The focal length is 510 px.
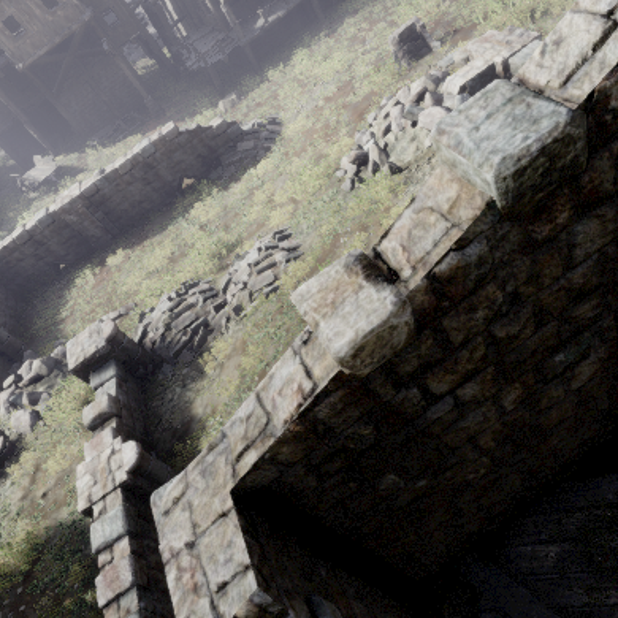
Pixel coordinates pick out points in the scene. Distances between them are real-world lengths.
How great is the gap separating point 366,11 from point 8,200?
2505 cm

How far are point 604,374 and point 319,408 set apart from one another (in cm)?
349

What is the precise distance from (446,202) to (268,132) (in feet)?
68.3

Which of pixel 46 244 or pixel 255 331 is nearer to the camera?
pixel 255 331

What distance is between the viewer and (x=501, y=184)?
10.1 feet

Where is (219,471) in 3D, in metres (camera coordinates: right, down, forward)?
(-0.72, 1.33, 4.08)

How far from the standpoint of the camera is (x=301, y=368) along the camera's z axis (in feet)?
12.8

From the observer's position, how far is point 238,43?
94.5ft

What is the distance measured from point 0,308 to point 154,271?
6.96m

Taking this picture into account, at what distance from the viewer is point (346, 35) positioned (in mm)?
26298

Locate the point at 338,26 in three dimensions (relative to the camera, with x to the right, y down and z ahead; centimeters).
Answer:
(162, -1482, 2760)

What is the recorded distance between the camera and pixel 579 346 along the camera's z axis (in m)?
4.72

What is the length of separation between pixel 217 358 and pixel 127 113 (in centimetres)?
2738

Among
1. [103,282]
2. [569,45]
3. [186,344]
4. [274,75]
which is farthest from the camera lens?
[274,75]

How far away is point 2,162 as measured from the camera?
4033cm

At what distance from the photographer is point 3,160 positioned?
41.7 meters

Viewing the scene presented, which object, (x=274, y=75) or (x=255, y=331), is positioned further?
(x=274, y=75)

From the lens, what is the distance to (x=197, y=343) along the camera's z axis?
1510 centimetres

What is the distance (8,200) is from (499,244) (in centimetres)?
3775

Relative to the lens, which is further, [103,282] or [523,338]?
[103,282]

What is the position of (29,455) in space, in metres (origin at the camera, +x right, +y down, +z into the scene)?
(-8.15, 4.33, 15.02)

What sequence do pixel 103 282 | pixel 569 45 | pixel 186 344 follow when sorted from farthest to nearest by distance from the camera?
1. pixel 103 282
2. pixel 186 344
3. pixel 569 45

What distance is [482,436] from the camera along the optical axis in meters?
5.00
